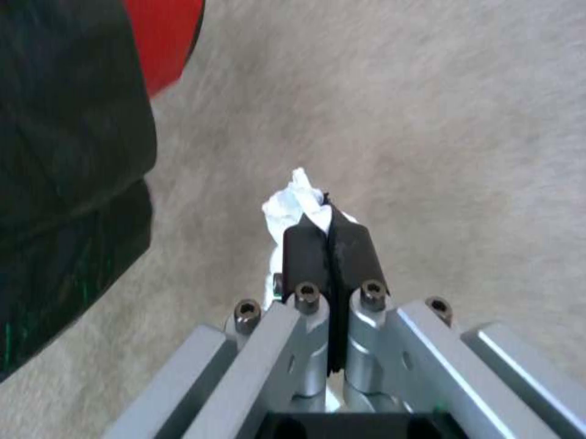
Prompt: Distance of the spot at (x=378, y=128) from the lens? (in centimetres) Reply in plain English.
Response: The estimated depth of the spot at (x=378, y=128) from the camera is 32.0 cm.

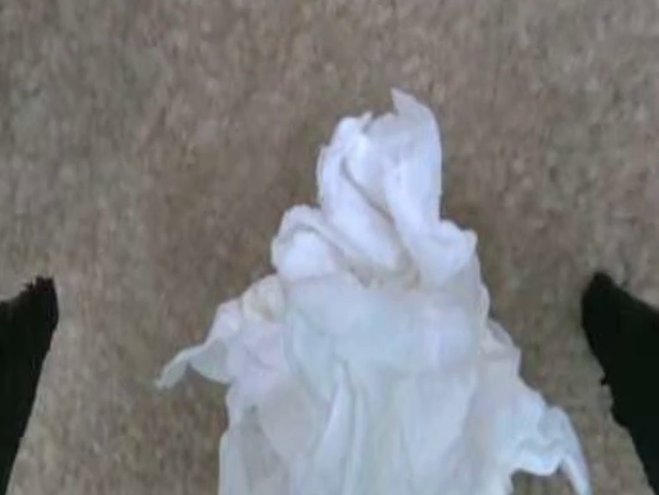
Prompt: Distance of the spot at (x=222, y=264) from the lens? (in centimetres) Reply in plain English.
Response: The estimated depth of the spot at (x=222, y=264) from the camera is 13.2 cm.

